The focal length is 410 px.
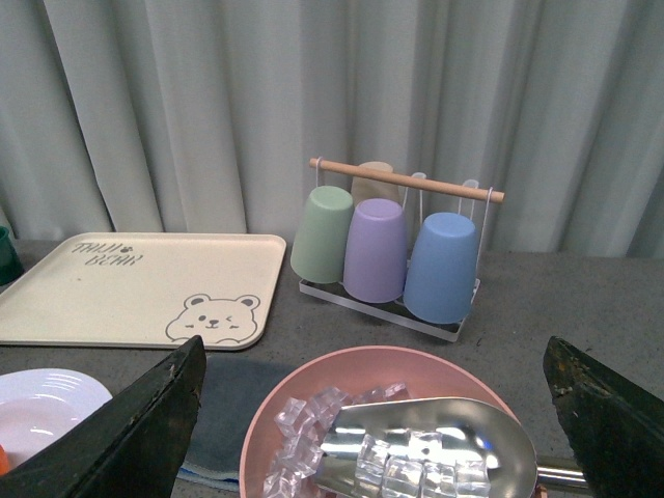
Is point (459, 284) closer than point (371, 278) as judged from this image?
Yes

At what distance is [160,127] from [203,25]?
17.1 cm

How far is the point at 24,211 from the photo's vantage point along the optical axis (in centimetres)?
71.8

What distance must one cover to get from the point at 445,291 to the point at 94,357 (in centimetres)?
42.0

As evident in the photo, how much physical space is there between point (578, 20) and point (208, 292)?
0.622 meters

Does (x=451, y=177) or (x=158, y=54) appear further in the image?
(x=451, y=177)

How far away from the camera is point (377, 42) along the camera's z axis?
56.5 cm

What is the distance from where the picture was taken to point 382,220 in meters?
0.447

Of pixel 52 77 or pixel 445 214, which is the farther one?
pixel 52 77

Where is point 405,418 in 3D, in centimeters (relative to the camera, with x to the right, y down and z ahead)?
(5.5, 12.5, 31.3)

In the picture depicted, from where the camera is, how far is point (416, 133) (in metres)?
0.618

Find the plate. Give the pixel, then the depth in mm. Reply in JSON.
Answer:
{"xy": [47, 399], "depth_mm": 421}

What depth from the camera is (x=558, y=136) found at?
0.613 m

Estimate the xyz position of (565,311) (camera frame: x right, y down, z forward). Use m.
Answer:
(0.318, 0.078, 0.559)

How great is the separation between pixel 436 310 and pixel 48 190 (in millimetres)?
649

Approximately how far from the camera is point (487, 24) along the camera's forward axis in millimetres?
543

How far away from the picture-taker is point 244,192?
689mm

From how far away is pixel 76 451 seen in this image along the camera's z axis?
0.064m
